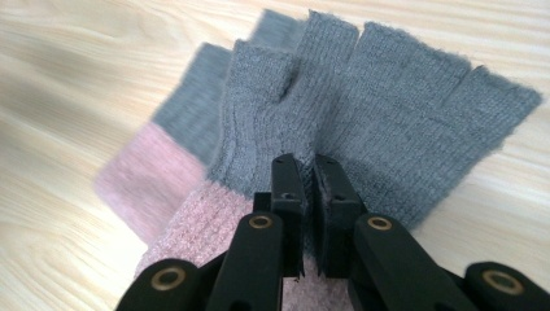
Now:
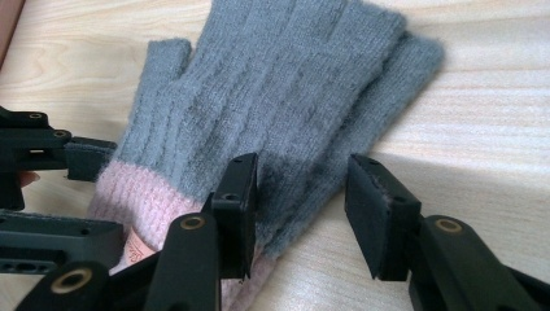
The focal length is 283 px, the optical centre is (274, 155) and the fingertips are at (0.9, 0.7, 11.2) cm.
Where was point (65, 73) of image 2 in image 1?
[57, 15]
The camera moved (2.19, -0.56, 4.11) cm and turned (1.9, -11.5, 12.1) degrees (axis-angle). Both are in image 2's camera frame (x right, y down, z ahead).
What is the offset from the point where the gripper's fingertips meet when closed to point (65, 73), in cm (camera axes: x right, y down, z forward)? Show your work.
Same point in image 1: (57, 15)
Lens distortion: small
With the camera's turn undone = (57, 15) rotated by (-1.9, 11.5, -12.1) degrees = (119, 79)
Parallax in x = 119 - 65 = 54 px
Pixels from centre = 119 - 274 = -155 px
Depth = (focal length * move right - pixels from centre * move ahead) / parallax = (283 * 2.19 - (-155) * 4.11) / 54 = (619.77 - (-637.05)) / 54 = 1256.82 / 54 = 23.3 cm
Right of the camera ~ -17.4 cm
Down from the camera ~ -6.9 cm
From the fingertips = (right, down, depth) - fingertips = (-17.4, -6.9, 23.3) - (0.9, 0.7, 11.2) = (-18.3, -7.6, 12.1) cm
Between the fingers? no
